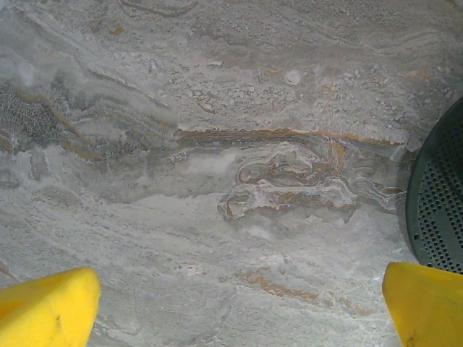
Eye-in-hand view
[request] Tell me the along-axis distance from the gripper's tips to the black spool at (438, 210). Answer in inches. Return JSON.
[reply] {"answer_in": 4.6}
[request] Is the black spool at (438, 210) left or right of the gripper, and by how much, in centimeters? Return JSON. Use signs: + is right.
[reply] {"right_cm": 15.5}
